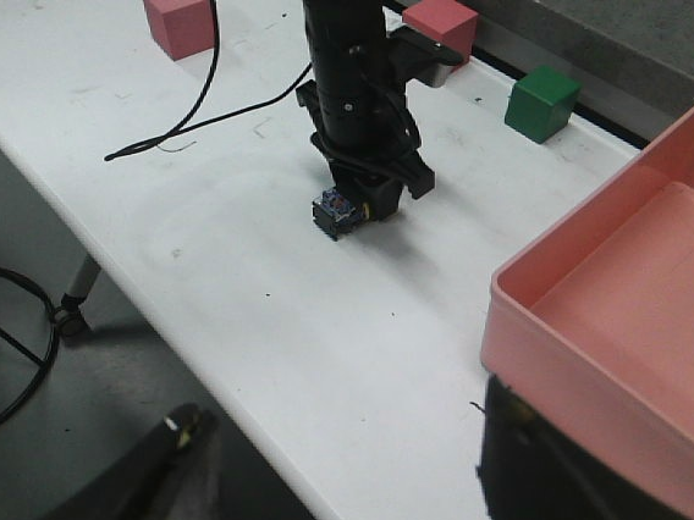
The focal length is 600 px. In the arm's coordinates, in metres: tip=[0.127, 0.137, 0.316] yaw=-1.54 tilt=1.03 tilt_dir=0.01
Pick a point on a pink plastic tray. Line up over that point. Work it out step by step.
Pink plastic tray: pixel (606, 335)
Where the gripper would land: below the image
Gap right in the image ≈ 0.212 m
Gap up in the image ≈ 0.215 m
Image right, in the arm's axes = (cos(yaw), sin(yaw)) = (cos(-1.54), sin(-1.54)) = (0.031, -1.000)
Image up, in the arm's axes = (-sin(yaw), cos(yaw)) = (1.000, 0.031)
Move = gap right · image right + gap up · image up = 0.212 · (0.031, -1.000) + 0.215 · (1.000, 0.031) = (0.222, -0.205) m
New position = tip + move = (0.127, 0.137) + (0.222, -0.205) = (0.349, -0.068) m
Distance to move = √(0.222² + (-0.205)²) = 0.302 m
Already lined up (within 0.02 m)? 0.302 ≥ 0.02, so no
